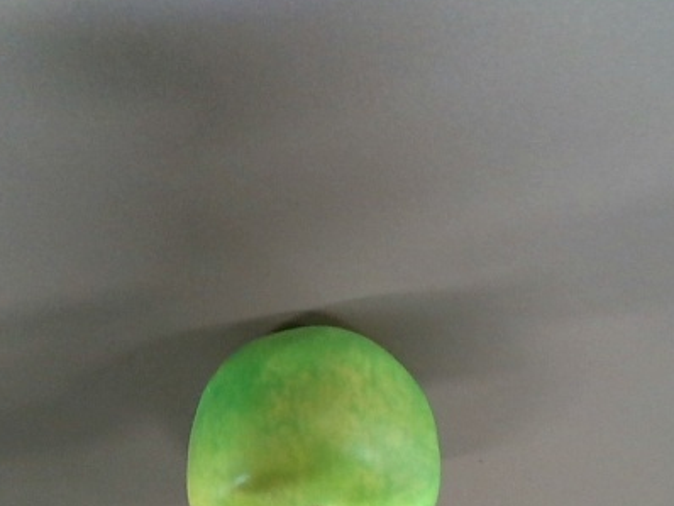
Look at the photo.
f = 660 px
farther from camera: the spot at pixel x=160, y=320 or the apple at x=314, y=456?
The spot at pixel x=160, y=320
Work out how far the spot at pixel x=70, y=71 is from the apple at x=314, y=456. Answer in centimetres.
12.8 centimetres
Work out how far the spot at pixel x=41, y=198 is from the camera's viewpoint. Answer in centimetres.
20.5 centimetres
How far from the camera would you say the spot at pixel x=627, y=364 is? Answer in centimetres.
24.8 centimetres
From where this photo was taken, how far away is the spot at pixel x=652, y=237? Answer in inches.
8.8 inches
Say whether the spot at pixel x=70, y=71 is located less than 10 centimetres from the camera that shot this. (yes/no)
No
